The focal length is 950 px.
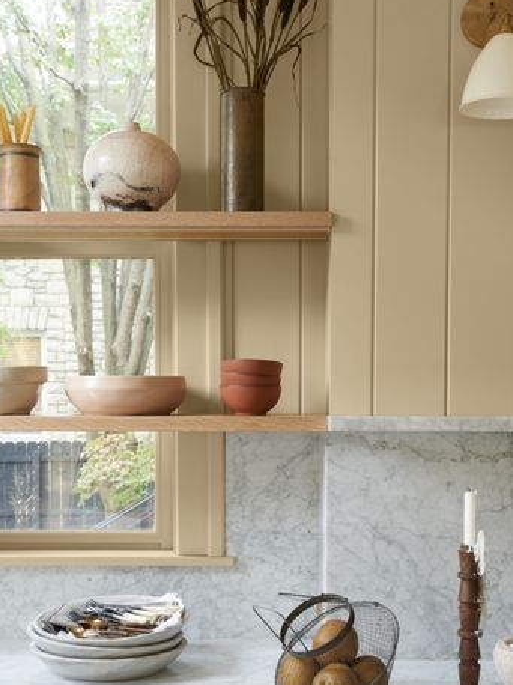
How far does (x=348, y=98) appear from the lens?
6.59 ft

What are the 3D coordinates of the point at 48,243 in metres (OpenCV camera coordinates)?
(-0.50, -0.24, 2.30)

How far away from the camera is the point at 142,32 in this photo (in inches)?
91.6

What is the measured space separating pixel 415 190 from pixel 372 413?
0.48 m

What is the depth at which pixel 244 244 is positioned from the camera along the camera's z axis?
2218 millimetres

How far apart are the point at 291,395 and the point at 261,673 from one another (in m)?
0.62

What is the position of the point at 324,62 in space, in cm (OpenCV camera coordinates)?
(16, -65, 220)

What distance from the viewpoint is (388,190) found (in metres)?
2.01

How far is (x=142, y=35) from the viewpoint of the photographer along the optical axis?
2326 millimetres

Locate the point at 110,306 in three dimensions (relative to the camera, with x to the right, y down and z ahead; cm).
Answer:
(-36, -9, 233)

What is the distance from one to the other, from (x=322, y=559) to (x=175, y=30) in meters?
1.29

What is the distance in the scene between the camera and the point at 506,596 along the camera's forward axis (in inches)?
82.1

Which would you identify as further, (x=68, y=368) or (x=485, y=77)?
(x=68, y=368)

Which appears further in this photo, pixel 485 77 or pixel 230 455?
pixel 230 455

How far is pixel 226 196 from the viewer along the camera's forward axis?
209 centimetres

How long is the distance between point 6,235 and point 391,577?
1.17 metres

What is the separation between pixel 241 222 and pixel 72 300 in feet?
1.84

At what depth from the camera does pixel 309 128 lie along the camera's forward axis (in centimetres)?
221

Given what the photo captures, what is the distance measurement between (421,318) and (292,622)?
685mm

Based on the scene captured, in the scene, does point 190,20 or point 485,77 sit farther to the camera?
point 190,20

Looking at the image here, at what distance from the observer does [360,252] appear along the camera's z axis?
2010 mm
